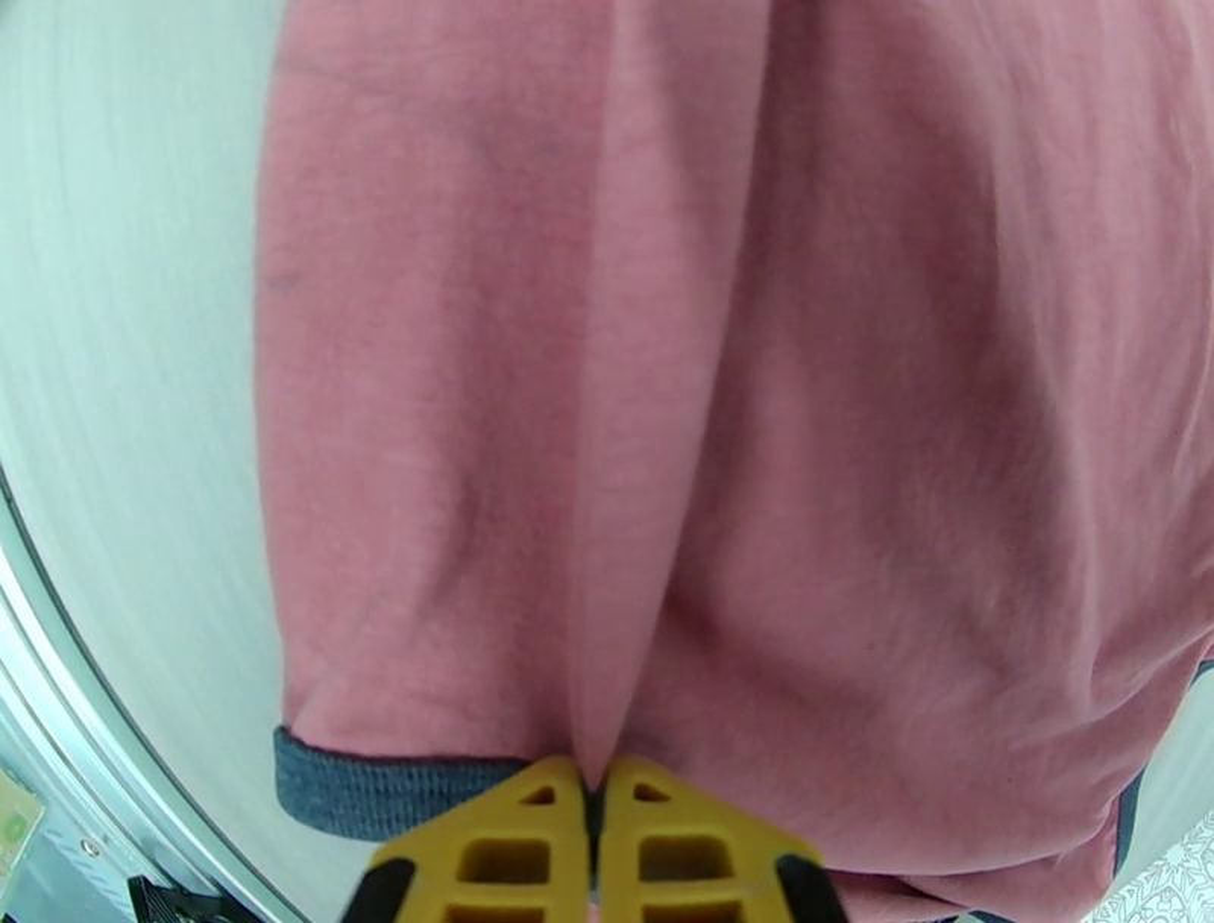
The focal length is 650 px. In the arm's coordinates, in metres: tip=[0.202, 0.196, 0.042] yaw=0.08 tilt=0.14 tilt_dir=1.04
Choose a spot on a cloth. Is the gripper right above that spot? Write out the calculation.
Cloth: at (735, 421)
Going straight down, the gripper lands at: (602, 660)
Offset right in the picture ≈ 0.021 m
Offset up in the picture ≈ 0.048 m
Picture right, in the arm's axes = (cos(yaw), sin(yaw)) = (cos(0.08), sin(0.08)) = (0.997, 0.080)
Picture up, in the arm's axes = (-sin(yaw), cos(yaw)) = (-0.080, 0.997)
Move = offset right · picture right + offset up · picture up = 0.021 · (0.997, 0.080) + 0.048 · (-0.080, 0.997) = (0.017, 0.050) m
Goal = tip + move = (0.202, 0.196) + (0.017, 0.050) = (0.219, 0.246) m
Distance to move = √(0.017² + 0.050²) = 0.053 m
Lined up (within 0.02 m)? 0.053 ≥ 0.02, so no
